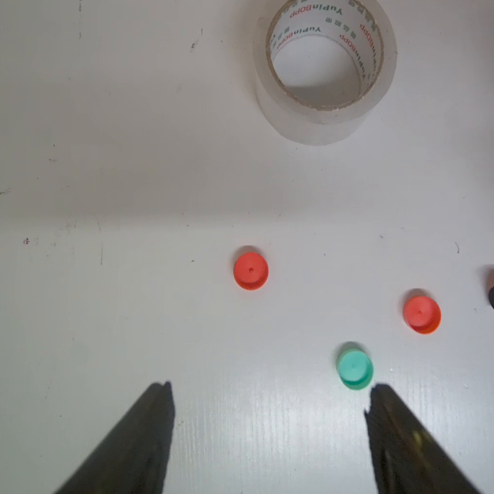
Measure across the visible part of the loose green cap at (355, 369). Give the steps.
Real size ≈ 2.9 cm
Opposite edges: (346, 350), (364, 387)
Size in pixels = √((364 - 346)² + (387 - 350)²) = 41 px
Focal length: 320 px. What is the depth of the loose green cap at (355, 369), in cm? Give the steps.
Depth = focal length × real size / size in pixels = 320 × 2.9 / 41 = 22.6 cm
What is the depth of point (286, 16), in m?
0.229
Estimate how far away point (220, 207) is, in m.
0.253
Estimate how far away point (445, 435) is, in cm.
24.3
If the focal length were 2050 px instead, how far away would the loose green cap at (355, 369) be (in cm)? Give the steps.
Depth = focal length × real size / size in pixels = 2050 × 2.9 / 41 = 145.0 cm
